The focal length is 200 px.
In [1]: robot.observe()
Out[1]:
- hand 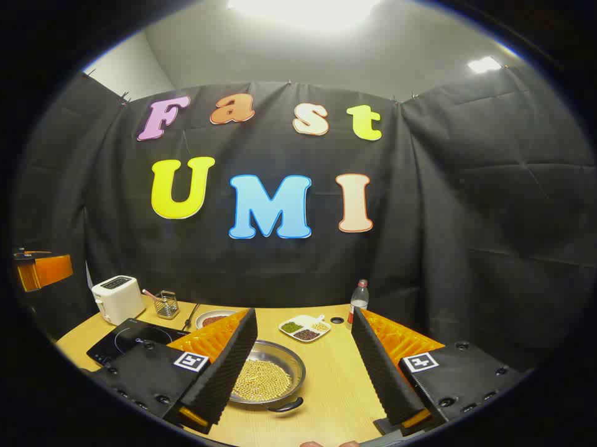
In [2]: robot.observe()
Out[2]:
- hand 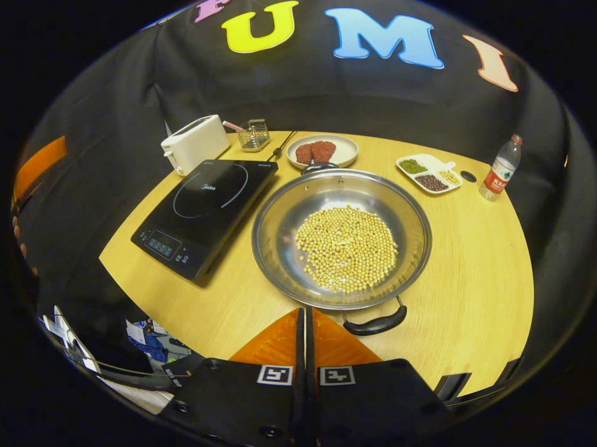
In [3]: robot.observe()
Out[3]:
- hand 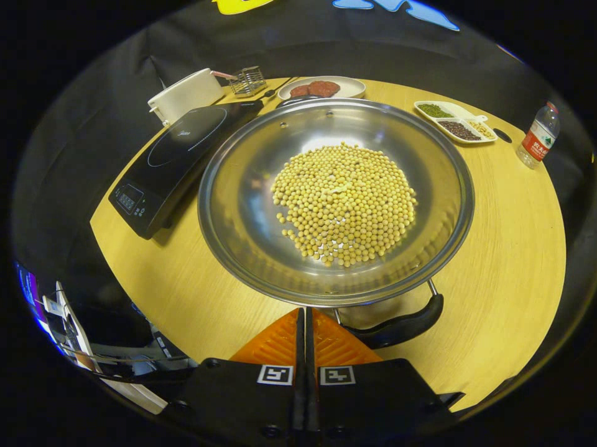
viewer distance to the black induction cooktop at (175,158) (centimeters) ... 28.0
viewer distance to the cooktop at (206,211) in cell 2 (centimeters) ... 37.4
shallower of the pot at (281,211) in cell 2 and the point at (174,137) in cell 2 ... pot at (281,211) in cell 2
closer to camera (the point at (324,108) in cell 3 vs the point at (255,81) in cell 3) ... point at (324,108) in cell 3
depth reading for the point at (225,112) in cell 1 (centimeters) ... 79.8
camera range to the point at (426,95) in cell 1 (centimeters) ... 80.3
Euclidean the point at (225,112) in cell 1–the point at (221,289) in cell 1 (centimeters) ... 95.4
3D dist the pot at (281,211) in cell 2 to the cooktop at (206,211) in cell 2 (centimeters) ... 16.2
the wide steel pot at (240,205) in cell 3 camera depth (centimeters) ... 21.2
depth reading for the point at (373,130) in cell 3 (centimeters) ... 22.6
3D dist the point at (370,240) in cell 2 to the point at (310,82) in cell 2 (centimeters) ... 63.8
